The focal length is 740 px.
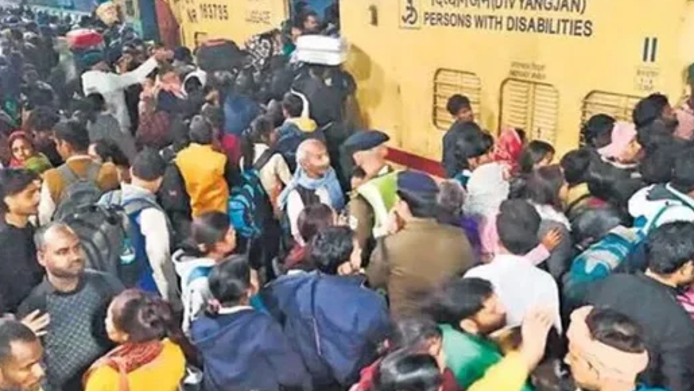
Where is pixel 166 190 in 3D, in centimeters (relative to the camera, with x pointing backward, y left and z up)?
(-383, 94, 2)

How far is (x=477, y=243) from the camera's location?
349 centimetres

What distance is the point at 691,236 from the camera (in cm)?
234

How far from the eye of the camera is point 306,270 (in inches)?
108

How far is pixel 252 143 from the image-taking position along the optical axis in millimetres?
4655

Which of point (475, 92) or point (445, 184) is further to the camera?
point (475, 92)

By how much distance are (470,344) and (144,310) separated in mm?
959

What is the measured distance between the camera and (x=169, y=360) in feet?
7.19

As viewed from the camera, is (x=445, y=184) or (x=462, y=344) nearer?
(x=462, y=344)

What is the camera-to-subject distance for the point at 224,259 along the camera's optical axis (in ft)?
8.17

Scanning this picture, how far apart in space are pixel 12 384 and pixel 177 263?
92 centimetres

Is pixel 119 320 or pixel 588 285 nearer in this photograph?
pixel 119 320

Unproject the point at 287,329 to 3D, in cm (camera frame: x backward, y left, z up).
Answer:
(-259, 21, -47)

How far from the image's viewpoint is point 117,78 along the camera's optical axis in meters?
6.11

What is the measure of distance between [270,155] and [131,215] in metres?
1.10

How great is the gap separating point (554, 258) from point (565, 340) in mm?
534

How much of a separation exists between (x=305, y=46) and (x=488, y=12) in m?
1.84

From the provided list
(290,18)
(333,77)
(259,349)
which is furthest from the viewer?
(290,18)

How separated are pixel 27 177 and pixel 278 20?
4.44 metres

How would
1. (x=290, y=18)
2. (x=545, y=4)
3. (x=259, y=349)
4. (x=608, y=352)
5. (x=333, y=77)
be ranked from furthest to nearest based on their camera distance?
(x=290, y=18) > (x=333, y=77) > (x=545, y=4) > (x=259, y=349) > (x=608, y=352)

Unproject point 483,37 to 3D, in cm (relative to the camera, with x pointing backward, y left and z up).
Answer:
(-493, -90, 105)

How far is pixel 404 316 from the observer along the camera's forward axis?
2.81 meters

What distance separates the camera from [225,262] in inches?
91.8
